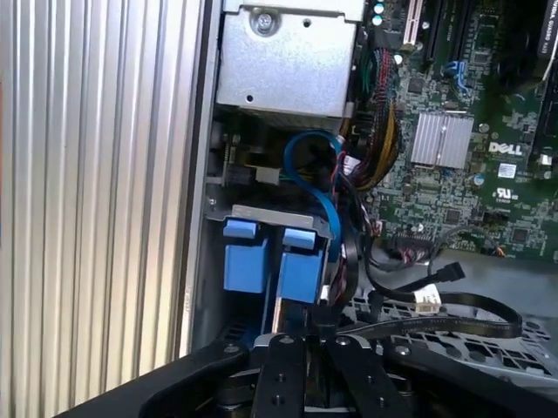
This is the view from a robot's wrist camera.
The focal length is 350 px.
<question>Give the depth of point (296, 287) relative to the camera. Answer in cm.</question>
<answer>Point (296, 287) sits about 18.8 centimetres away.</answer>
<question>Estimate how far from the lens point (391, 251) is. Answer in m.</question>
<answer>0.311 metres or so.</answer>
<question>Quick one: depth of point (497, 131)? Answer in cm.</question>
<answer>Its depth is about 28.4 centimetres.</answer>
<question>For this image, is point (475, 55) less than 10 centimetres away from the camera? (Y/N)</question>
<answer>N</answer>
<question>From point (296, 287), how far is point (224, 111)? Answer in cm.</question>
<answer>10.3 centimetres</answer>
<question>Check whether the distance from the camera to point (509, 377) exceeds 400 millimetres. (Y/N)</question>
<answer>N</answer>
